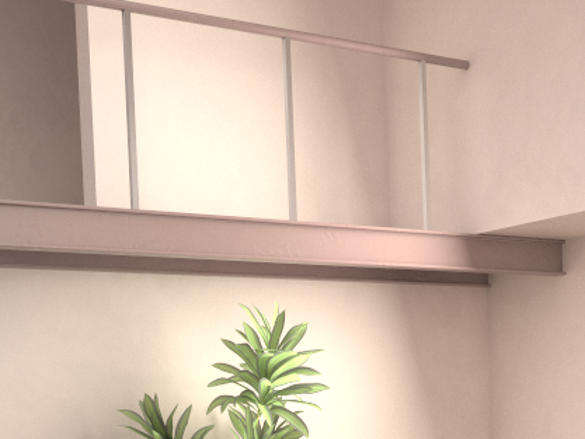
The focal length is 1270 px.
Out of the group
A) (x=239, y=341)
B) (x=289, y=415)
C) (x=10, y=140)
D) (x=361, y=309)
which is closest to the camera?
(x=289, y=415)

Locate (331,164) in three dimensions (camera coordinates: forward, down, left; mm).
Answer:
(7826, -312, -241)

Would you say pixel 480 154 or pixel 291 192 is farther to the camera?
pixel 480 154

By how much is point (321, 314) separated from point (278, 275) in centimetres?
38

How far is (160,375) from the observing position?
22.7 ft

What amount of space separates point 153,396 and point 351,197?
6.02 ft

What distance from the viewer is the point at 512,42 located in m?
7.12

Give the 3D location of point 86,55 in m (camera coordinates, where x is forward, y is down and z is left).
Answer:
(7.15, -0.83, 1.08)

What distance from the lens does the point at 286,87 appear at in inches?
266

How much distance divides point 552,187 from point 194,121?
79.8 inches

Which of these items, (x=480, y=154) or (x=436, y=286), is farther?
(x=436, y=286)

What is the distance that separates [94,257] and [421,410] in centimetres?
227

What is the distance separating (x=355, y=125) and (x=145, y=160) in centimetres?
143

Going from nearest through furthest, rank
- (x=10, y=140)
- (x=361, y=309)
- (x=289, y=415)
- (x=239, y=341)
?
(x=289, y=415) → (x=239, y=341) → (x=361, y=309) → (x=10, y=140)

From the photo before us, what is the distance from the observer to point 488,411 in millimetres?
8070

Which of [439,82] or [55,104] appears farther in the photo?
[55,104]

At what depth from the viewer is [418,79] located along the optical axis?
7.27 metres

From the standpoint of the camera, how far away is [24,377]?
6.52 m

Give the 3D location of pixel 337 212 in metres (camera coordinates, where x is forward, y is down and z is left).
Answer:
(7.80, -0.03, -0.27)

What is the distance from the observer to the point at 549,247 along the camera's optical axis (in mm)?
7580

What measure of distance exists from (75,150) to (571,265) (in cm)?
342

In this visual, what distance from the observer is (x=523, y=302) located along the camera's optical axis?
25.9 feet

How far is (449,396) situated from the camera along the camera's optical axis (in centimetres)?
792
